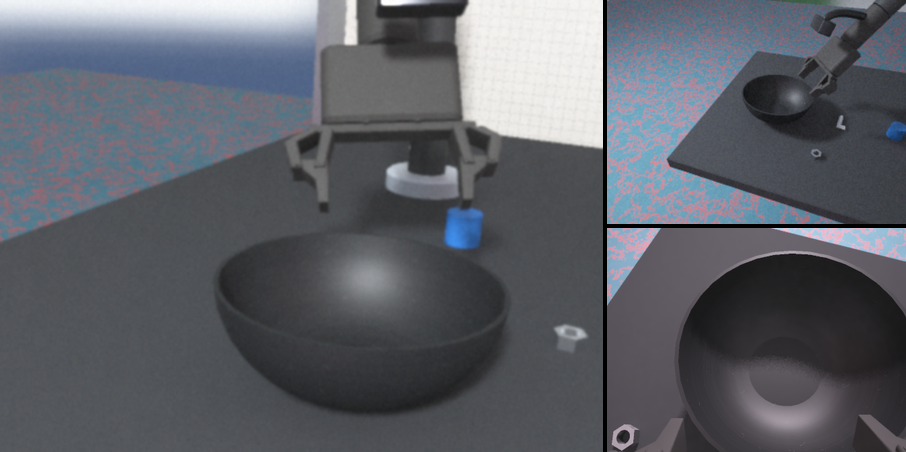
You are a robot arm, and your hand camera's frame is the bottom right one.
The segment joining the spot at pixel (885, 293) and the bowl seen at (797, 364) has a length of 9.1 centimeters.
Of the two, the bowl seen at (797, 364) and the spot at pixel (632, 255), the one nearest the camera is the bowl seen at (797, 364).
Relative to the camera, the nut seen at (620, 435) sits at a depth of 18.8 centimeters.
